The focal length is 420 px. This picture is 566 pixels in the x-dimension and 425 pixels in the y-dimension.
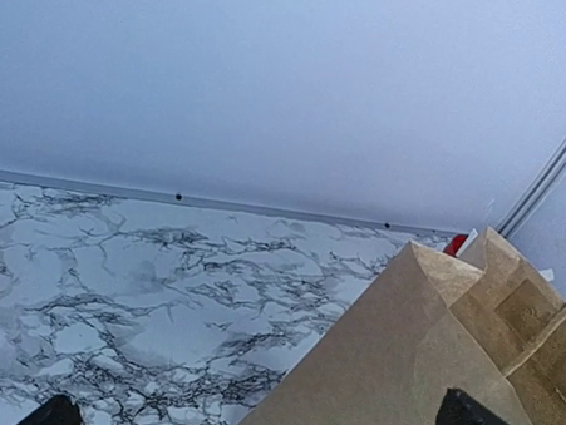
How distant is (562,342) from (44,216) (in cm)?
59.9

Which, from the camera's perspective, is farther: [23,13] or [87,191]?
[87,191]

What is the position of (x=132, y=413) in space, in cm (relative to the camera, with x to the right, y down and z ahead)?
(-15.2, 20.8, 38.4)

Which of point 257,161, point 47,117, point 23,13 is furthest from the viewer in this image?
point 257,161

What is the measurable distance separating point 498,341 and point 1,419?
45.3 centimetres

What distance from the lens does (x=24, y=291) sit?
0.429 m

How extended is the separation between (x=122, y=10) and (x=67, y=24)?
0.074m

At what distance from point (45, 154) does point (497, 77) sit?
74.5 cm

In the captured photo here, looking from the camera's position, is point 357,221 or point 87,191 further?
point 357,221

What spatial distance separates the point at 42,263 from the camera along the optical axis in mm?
465

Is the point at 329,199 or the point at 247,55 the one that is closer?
the point at 247,55

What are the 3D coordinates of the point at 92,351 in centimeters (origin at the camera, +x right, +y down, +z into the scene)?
(-20.7, 15.5, 41.6)

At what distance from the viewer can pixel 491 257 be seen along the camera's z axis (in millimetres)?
286

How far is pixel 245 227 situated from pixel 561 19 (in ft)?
2.160

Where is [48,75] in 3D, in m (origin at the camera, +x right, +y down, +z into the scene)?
(-0.310, -0.182, 0.482)

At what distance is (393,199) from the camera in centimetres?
79.6

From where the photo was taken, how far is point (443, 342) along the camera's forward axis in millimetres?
204

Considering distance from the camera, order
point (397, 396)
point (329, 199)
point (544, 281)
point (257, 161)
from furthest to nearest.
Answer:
point (329, 199) > point (257, 161) > point (544, 281) > point (397, 396)

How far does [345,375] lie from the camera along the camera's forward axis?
0.269m

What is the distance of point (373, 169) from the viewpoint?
731 mm

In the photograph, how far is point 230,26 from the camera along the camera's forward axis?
50.3cm

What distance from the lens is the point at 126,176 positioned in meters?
0.626

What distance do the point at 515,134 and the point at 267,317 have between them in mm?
596
